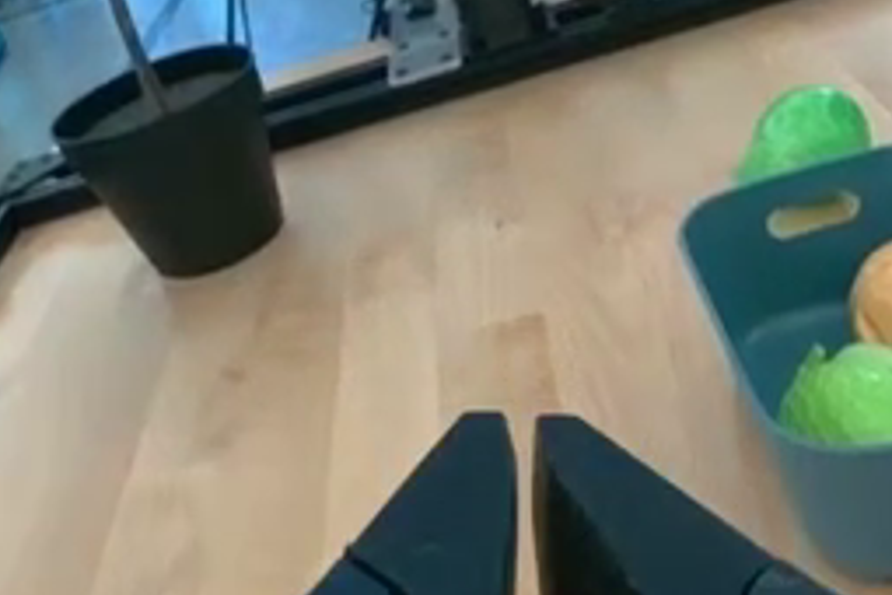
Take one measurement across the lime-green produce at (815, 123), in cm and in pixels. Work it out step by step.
Physical span ~ 4.9 cm
Edge pixels: (748, 142), (863, 110)
Span in pixels = sqrt((863 - 748)**2 + (142 - 110)**2) = 119 px
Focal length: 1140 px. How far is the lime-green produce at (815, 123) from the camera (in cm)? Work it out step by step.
Distance = focal length * physical span / span in pixels = 1140 * 4.9 / 119 = 46.9 cm
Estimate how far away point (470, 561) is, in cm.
7.5
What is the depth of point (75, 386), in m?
0.577
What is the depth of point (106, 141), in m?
0.597
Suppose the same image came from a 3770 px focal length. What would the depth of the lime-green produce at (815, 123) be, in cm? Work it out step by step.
Distance = focal length * physical span / span in pixels = 3770 * 4.9 / 119 = 155.2 cm
